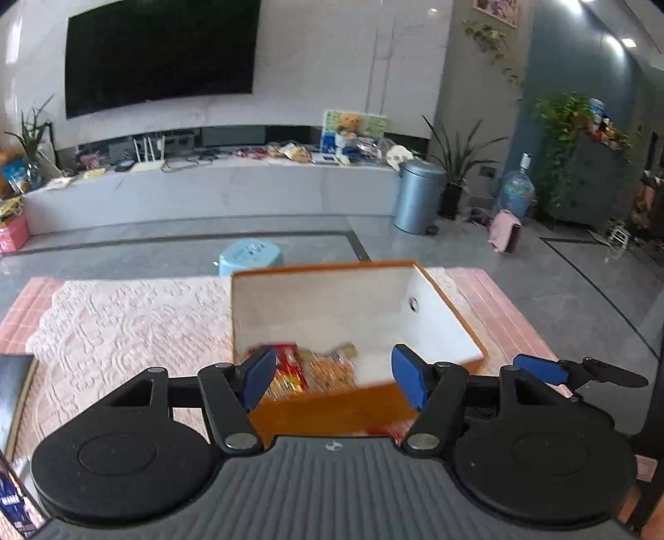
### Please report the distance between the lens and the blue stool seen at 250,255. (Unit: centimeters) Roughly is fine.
113 centimeters

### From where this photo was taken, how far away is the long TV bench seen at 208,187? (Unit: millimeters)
1552 millimeters

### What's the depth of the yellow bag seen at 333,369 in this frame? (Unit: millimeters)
412 millimeters

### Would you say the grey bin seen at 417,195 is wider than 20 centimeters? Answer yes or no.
yes

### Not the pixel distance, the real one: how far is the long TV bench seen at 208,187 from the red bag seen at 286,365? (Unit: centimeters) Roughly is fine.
144 centimeters

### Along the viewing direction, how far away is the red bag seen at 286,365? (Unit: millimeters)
399 millimeters

